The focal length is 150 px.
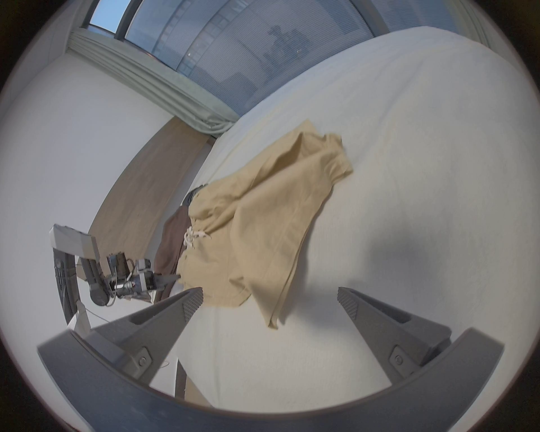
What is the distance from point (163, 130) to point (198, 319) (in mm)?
1340

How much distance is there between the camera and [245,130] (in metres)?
0.644

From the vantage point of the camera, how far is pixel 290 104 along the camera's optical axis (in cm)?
43.7

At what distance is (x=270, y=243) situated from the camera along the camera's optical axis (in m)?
0.144

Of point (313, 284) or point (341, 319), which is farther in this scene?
point (313, 284)

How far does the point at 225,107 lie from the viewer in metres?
1.027

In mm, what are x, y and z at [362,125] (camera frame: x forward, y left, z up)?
(180, -146, 142)

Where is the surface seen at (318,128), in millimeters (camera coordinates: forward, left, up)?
(253, -99, 175)

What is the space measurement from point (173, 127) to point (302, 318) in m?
1.471

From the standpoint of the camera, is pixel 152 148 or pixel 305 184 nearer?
pixel 305 184

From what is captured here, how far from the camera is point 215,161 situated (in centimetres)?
76.4

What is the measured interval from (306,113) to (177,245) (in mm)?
575

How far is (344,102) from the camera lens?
0.236 metres

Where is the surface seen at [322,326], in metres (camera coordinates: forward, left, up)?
(0.112, -0.050, -0.103)

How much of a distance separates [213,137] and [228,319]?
4.859 ft

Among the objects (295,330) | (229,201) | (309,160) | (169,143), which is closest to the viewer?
(295,330)

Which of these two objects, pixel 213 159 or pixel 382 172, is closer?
pixel 382 172

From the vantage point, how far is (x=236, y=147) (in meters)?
0.592

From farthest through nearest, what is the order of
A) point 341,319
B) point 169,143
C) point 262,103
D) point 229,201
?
point 169,143 → point 262,103 → point 229,201 → point 341,319

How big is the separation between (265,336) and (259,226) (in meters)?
0.130

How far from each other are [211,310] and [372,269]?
0.260 metres

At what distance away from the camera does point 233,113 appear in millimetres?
1083

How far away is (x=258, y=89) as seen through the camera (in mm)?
959
